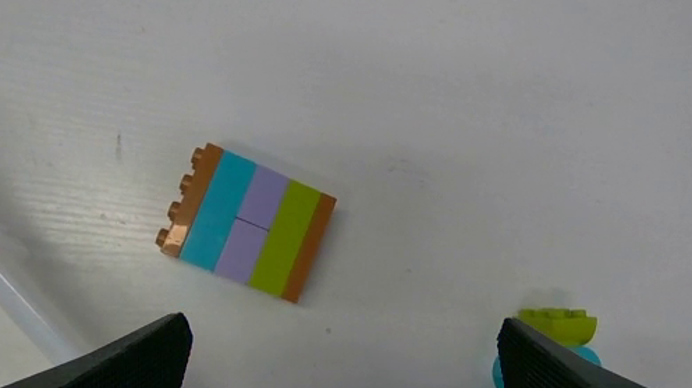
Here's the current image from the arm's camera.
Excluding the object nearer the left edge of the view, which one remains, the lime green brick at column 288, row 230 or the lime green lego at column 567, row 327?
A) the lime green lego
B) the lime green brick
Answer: A
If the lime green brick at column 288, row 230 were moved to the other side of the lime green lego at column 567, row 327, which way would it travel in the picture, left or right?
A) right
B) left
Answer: A
